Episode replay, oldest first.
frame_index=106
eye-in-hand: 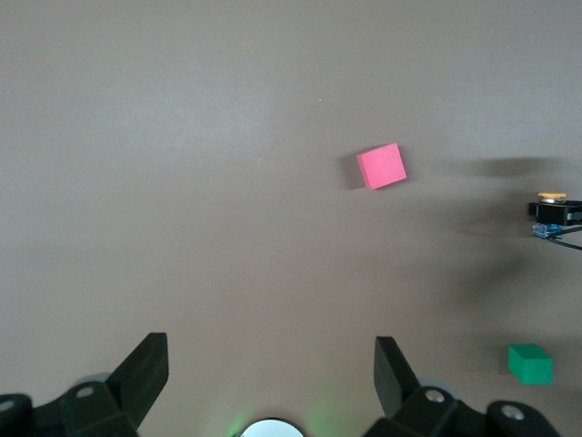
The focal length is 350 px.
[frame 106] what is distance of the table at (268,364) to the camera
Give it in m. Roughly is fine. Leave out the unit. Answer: 0.71
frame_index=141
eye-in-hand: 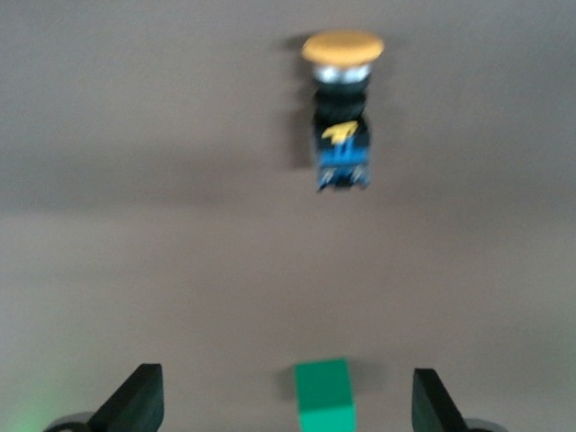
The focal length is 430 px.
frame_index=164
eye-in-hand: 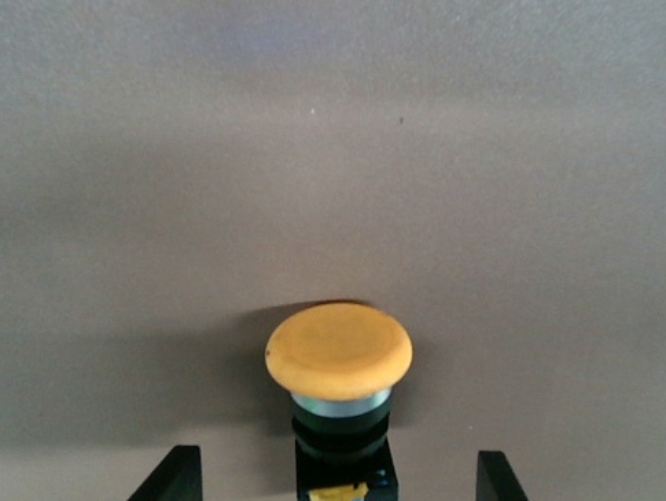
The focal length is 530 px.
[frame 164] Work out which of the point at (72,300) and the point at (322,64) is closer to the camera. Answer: point at (322,64)
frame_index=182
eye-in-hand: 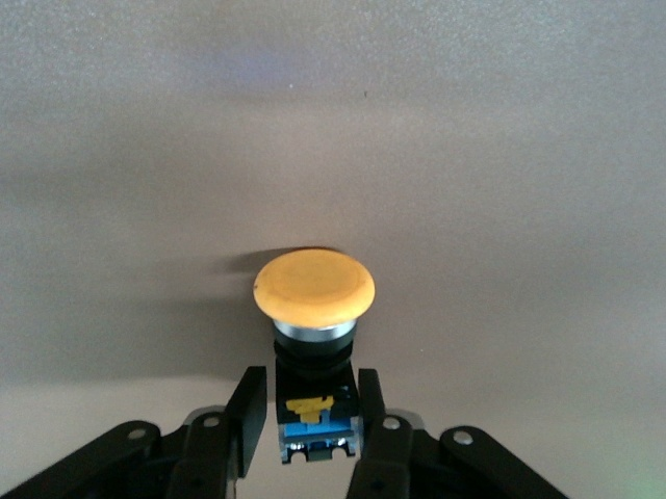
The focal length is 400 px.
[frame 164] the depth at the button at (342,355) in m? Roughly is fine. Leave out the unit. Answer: 0.14
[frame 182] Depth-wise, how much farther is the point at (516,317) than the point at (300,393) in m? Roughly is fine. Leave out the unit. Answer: 0.04
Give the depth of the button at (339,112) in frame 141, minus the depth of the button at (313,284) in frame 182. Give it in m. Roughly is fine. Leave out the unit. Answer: 0.09
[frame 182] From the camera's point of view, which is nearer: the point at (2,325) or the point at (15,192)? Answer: point at (15,192)
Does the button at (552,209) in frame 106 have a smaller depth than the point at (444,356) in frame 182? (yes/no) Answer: No
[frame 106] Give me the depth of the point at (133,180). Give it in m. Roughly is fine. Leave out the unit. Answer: 0.66
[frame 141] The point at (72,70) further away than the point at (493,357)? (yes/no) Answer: No
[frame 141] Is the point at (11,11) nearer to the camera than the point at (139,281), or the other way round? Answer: point at (11,11)
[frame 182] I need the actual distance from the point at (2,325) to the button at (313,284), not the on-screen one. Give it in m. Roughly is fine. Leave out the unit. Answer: 0.12
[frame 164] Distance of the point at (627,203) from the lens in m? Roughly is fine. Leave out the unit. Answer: 0.15
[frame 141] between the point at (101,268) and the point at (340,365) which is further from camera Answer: point at (340,365)
